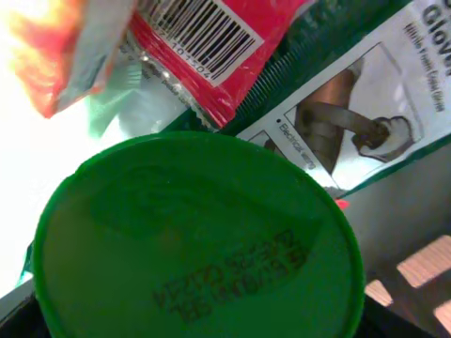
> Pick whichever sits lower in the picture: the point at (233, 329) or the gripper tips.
In the picture, the point at (233, 329) appears lower than the gripper tips.
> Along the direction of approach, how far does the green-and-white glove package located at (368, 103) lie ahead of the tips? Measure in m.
0.040 m from the fingertips.
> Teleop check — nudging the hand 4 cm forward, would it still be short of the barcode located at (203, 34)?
No
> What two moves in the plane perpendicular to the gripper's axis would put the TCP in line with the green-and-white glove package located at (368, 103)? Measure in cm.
Shift 6.9 cm right and 4.5 cm up.
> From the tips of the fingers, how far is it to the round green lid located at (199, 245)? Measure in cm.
That's about 3.4 cm.
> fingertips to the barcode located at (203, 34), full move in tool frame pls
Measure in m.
It's 0.007 m right, 0.069 m up and 0.025 m forward.
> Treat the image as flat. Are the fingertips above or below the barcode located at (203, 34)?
In the image, the fingertips are below the barcode located at (203, 34).
